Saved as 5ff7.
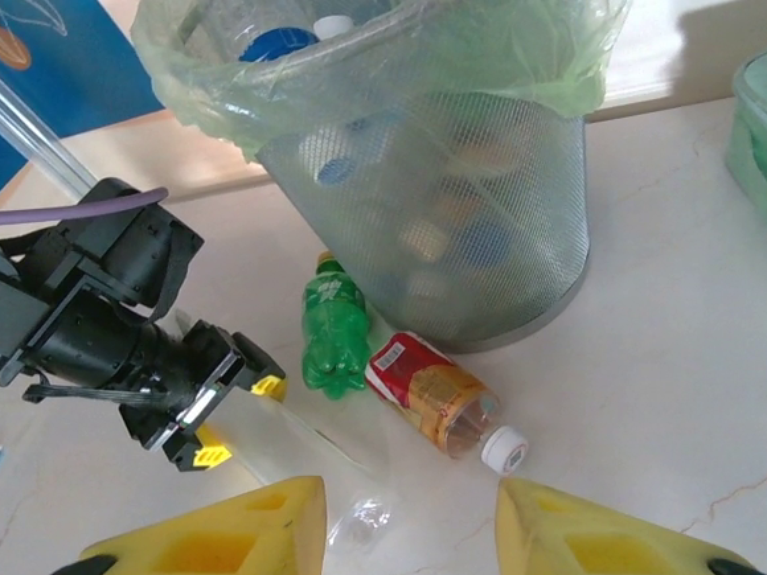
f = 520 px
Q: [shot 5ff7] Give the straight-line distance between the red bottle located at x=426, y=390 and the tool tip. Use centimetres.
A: Close to 27.9 centimeters.
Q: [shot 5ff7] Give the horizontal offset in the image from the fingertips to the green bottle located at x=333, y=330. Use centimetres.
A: About 6.4 centimeters to the left.
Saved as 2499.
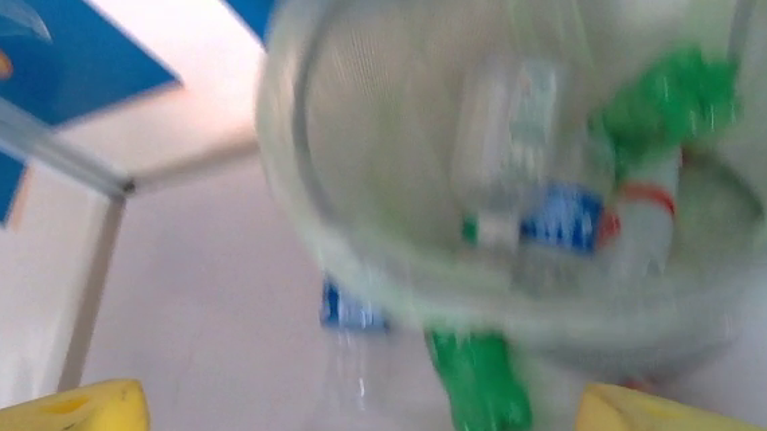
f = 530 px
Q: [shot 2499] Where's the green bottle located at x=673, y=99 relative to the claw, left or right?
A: Right, no doubt.
